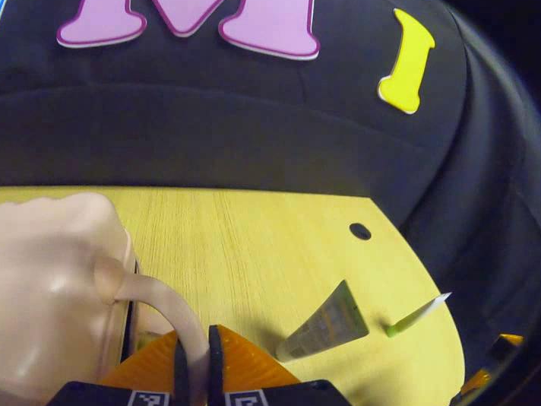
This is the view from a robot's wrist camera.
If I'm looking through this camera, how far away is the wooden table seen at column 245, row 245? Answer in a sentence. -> Relative to the camera, the wooden table seen at column 245, row 245 sits at a depth of 377 mm.
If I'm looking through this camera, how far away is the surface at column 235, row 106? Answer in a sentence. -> Relative to the camera, the surface at column 235, row 106 sits at a depth of 348 mm.
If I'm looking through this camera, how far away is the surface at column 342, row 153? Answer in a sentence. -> Relative to the camera, the surface at column 342, row 153 sits at a depth of 465 mm.
